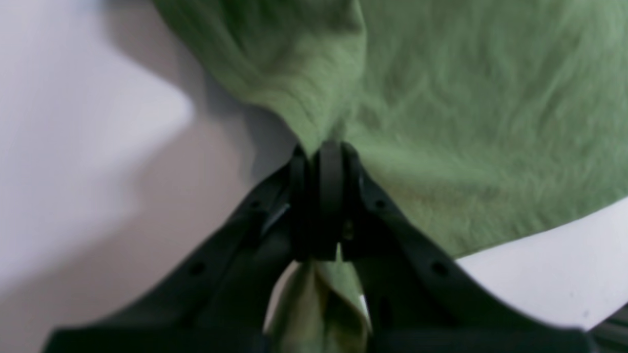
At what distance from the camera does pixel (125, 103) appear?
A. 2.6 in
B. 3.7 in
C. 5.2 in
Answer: C. 5.2 in
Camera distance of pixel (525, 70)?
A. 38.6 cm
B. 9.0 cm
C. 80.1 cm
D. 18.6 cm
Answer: D. 18.6 cm
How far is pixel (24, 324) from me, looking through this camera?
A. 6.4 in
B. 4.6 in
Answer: B. 4.6 in
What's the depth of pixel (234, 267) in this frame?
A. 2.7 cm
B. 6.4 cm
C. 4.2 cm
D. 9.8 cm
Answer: B. 6.4 cm
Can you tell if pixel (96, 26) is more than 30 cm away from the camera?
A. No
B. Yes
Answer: A. No
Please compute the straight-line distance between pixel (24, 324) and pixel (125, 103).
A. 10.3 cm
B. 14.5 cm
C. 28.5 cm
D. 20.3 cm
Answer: A. 10.3 cm
